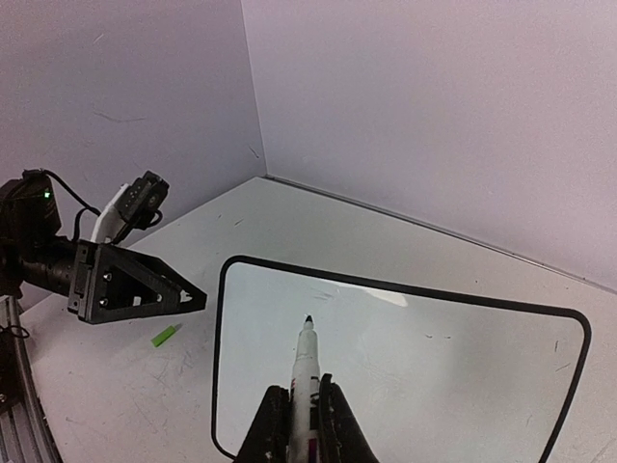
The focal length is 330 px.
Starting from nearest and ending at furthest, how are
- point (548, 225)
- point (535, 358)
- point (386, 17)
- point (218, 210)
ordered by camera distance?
point (535, 358) → point (548, 225) → point (386, 17) → point (218, 210)

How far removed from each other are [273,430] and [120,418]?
39.7cm

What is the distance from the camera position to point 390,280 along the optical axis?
1.669ft

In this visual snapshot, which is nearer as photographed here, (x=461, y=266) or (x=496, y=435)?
(x=496, y=435)

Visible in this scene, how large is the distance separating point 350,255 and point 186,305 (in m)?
0.33

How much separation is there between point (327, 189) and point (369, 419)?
2.141 ft

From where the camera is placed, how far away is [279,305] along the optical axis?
259 mm

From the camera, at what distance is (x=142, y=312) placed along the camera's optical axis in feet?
0.78

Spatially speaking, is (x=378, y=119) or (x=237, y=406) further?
(x=378, y=119)

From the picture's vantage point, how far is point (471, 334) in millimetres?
197

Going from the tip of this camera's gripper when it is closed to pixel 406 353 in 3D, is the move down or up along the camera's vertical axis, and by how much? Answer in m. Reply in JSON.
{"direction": "down", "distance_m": 0.033}

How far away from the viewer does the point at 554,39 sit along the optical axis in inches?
12.90

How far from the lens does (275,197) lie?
0.80 m

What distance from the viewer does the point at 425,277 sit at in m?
0.50

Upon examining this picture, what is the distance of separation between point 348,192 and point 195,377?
0.54m

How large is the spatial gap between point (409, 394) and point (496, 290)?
33.2 centimetres

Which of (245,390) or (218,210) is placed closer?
(245,390)

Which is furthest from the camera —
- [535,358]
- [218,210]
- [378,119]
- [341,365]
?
[218,210]

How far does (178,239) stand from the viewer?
0.68 m

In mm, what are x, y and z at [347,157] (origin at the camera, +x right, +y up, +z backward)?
(104, 169, -732)

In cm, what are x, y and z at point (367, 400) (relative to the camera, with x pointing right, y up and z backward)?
(5.0, -12.6, -22.5)

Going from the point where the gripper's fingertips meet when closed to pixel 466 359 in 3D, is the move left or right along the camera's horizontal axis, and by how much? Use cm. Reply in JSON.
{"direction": "right", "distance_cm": 11.0}

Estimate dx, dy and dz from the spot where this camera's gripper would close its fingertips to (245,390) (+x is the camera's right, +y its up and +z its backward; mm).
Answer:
(-52, -89, -178)

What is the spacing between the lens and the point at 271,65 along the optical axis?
75.3 centimetres

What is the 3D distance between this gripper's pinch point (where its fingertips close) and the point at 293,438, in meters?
0.02

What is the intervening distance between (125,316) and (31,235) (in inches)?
5.03

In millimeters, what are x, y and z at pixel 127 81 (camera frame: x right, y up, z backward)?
(-366, 319, -586)
